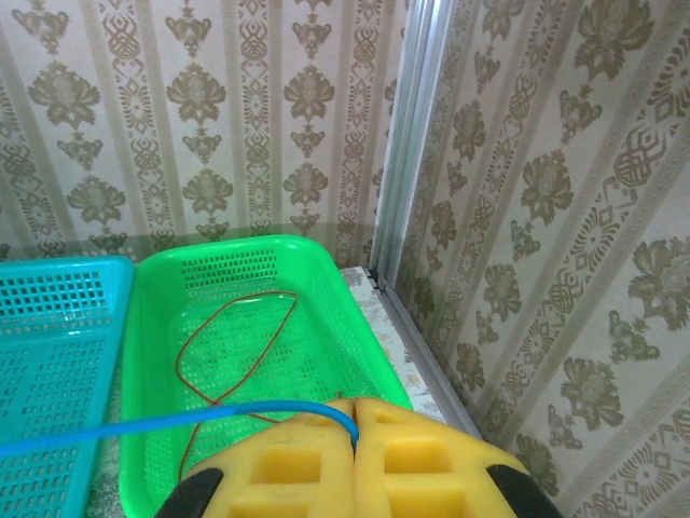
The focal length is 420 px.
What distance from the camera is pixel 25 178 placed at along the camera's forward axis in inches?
19.92

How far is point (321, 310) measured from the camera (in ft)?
1.946

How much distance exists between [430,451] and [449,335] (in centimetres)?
55.8

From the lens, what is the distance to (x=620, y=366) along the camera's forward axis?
0.347 metres

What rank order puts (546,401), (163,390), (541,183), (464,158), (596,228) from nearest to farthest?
(596,228), (541,183), (546,401), (163,390), (464,158)

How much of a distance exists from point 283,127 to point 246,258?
192 mm

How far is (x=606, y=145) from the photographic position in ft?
1.098

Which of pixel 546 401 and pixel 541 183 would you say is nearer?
pixel 541 183

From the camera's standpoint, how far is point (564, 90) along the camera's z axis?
366mm

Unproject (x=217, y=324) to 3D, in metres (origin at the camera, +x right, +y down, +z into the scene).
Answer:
(-0.187, 0.094, 0.601)

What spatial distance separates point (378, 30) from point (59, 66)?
37.0cm

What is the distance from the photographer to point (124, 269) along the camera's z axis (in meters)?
0.526

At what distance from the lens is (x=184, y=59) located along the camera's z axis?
48.4 cm

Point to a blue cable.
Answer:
(217, 414)

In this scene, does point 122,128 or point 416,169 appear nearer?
point 122,128

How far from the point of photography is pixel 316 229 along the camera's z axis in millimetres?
691

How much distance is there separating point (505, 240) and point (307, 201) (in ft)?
1.016

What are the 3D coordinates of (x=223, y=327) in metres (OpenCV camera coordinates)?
(-0.177, 0.098, 0.598)
